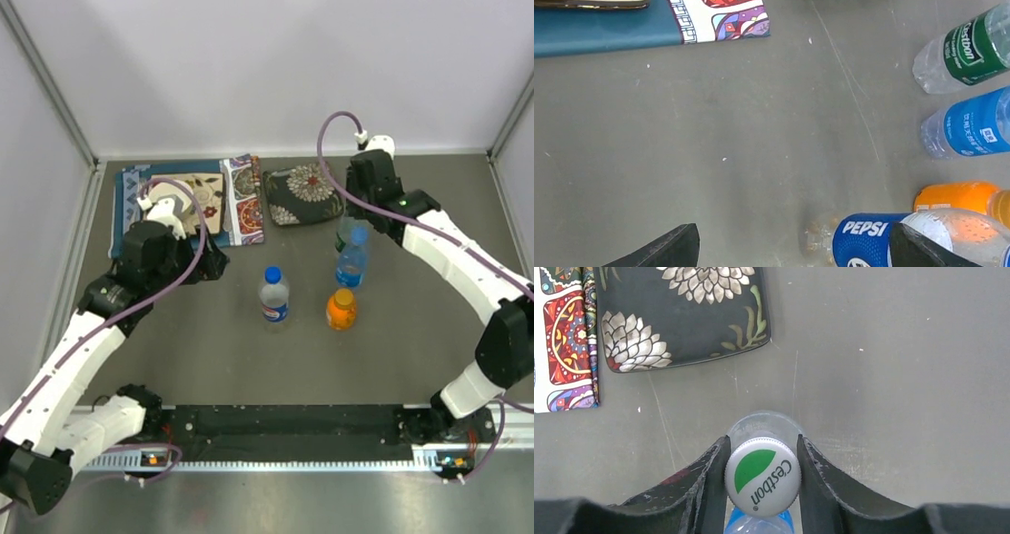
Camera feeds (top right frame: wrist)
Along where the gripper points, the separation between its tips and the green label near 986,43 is 24.8 centimeters.
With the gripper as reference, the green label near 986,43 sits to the right.
